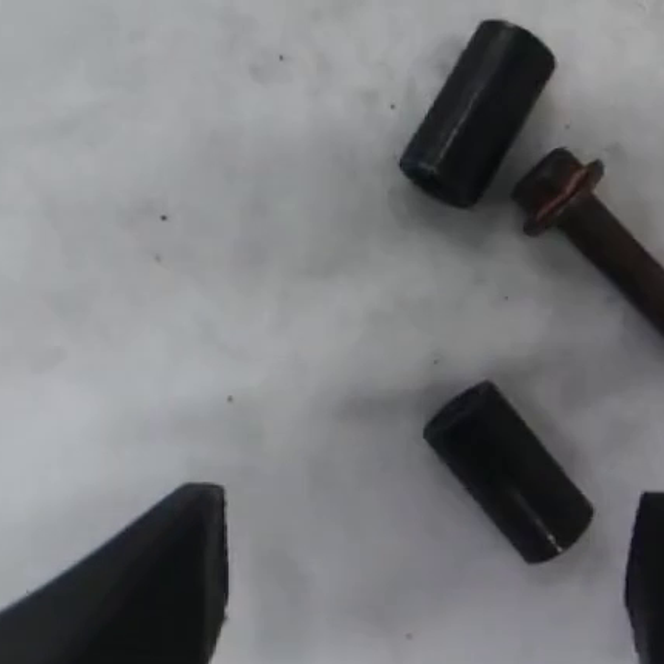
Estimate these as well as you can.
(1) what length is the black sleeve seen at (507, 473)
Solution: 0.037m
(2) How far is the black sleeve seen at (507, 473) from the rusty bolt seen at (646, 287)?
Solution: 0.050m
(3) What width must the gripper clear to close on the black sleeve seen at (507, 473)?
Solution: 0.017m
